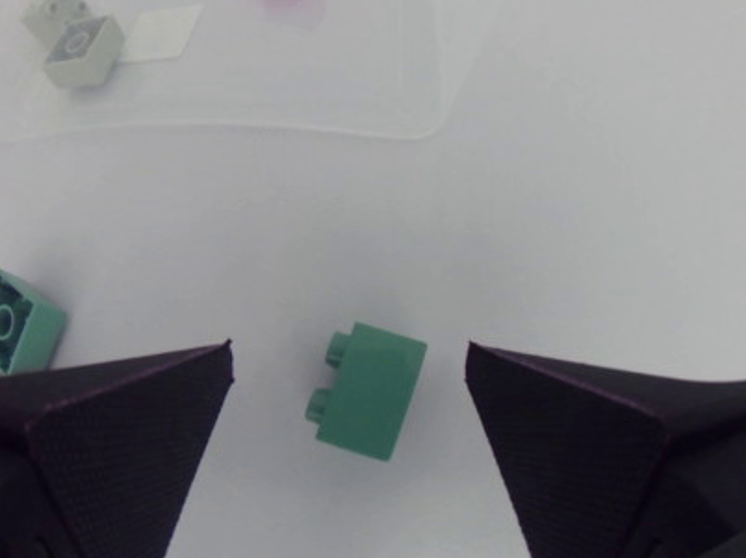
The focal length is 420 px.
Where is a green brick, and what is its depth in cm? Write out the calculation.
Location: (368, 390)
Endpoints: (332, 378), (408, 403)
Span in pixels = √((408 − 332)² + (403 − 378)²) = 80 px
Physical span ≈ 2.0 cm
Distance = focal length × physical span ÷ span in pixels = 420 × 2.0 ÷ 80 = 10.5 cm
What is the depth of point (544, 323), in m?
0.13
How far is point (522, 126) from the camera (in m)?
0.16
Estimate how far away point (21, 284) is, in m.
0.12
